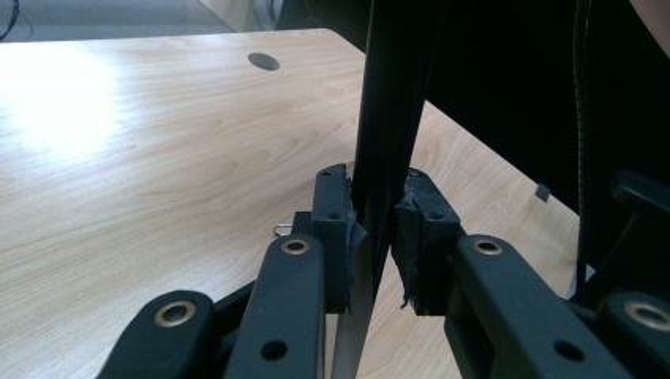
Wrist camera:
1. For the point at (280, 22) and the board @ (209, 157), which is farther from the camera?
point at (280, 22)
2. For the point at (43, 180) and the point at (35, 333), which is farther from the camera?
point at (43, 180)
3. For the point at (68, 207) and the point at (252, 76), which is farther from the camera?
point at (252, 76)
